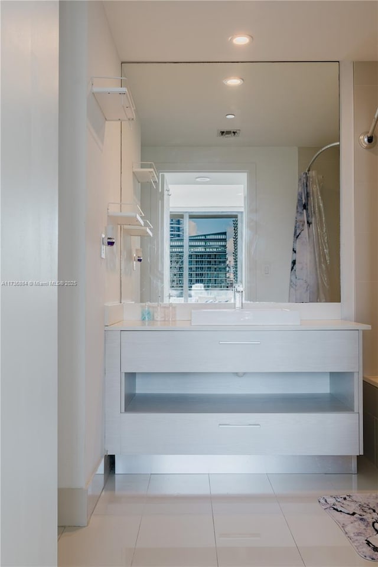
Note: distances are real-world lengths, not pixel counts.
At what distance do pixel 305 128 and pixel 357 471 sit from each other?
2013mm

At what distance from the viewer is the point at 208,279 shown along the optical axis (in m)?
2.82

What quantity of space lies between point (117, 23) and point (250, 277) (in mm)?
1569

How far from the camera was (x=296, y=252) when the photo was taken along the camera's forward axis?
287 centimetres

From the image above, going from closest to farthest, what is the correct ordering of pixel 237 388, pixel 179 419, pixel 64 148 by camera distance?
pixel 64 148 → pixel 179 419 → pixel 237 388

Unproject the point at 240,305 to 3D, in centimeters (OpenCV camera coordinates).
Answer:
(31, 13, 275)

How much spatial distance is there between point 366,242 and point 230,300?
2.95 feet

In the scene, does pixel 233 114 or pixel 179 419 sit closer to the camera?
pixel 179 419

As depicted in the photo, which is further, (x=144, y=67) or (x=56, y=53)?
(x=144, y=67)

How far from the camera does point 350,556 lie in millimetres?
1671

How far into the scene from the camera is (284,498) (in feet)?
7.09

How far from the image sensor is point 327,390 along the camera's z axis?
281cm

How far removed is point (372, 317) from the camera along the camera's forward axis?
2816 millimetres

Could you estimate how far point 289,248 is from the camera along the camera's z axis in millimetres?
2863

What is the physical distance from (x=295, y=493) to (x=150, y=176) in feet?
6.32

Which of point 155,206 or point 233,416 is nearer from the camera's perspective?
point 233,416

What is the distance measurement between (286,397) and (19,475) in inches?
79.2

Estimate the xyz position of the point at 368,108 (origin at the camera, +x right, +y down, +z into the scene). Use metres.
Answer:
(1.10, -1.07, 2.81)

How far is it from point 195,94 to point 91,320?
161cm

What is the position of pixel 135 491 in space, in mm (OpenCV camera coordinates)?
(-262, 1017, 2252)

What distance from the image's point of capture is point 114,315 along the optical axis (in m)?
2.53

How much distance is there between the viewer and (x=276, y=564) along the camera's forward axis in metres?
1.62

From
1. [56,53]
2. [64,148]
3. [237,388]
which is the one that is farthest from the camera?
[237,388]
